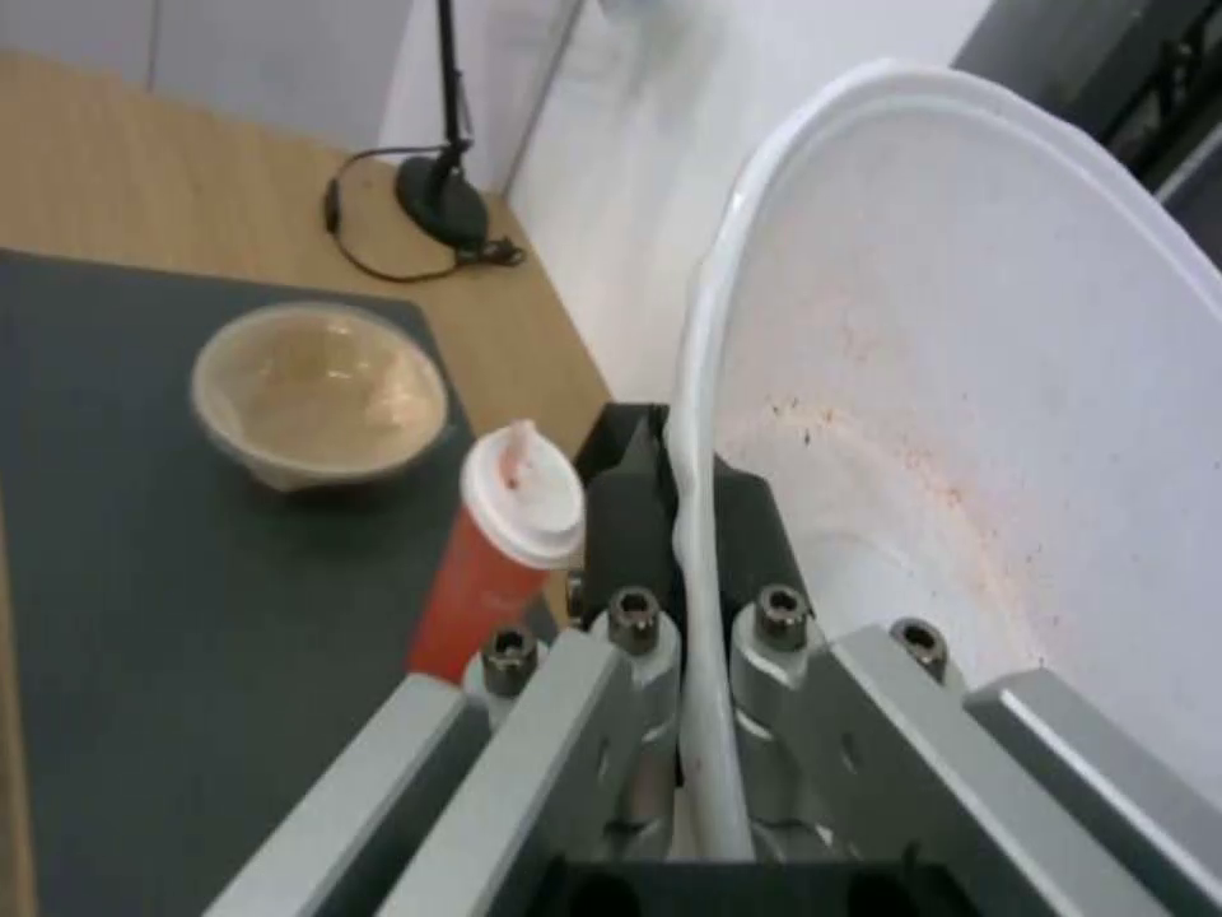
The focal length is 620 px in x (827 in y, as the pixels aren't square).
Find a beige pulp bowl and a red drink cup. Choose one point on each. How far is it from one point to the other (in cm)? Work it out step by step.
Beige pulp bowl: at (316, 392), depth: about 58.1 cm
Red drink cup: at (516, 533), depth: about 40.1 cm
Difference in the image plane: about 23.2 cm
Depth difference = 58.1 - 40.1 = 18.0 cm
Total distance = sqrt(difference in the image plane^2 + depth difference^2) = sqrt(23.2^2 + 18.0^2) = 29.4 cm
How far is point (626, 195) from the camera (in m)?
0.917
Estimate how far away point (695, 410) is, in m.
0.113
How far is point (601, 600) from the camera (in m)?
0.097
